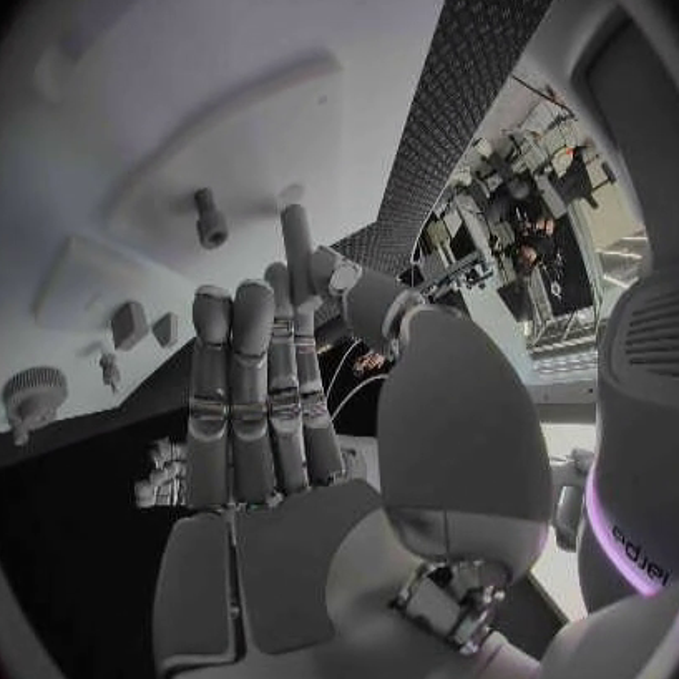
How far into the scene is point (505,210), counting from the camera?
[1] 77.8 cm
[2] 165.2 cm
[3] 351.1 cm
[4] 36.6 cm

2

Which of the two, the short peg at (210,216) or point (161,306), is further from the camera?
[1] the short peg at (210,216)
[2] point (161,306)

2

What's the camera depth reading for point (224,125)?
[1] 19.7 cm
[2] 6.5 cm
[3] 11.3 cm
[4] 34.1 cm

2

How much distance separates the camera from the board at (261,136)?
[1] 7.9 cm
[2] 17.0 cm

1

Where along the depth axis is point (492,203), counting from the camera?
[1] 55.2 cm
[2] 116.5 cm
[3] 169.1 cm
[4] 80.2 cm

3

